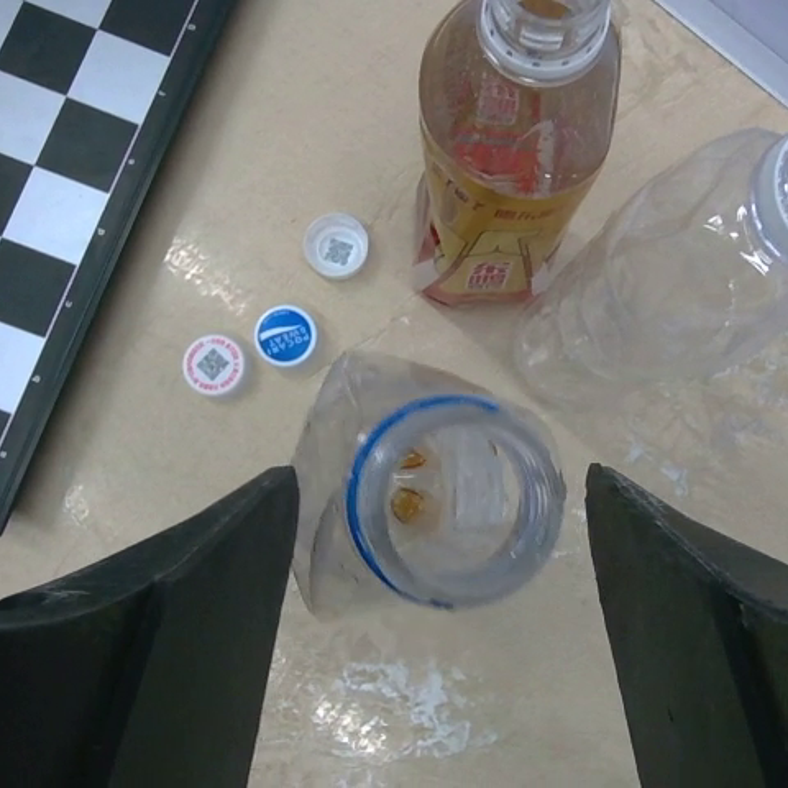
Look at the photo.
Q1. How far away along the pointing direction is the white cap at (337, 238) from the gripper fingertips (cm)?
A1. 17.5cm.

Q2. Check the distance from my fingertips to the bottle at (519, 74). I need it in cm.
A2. 10.0cm.

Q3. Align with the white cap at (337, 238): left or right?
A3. Left.

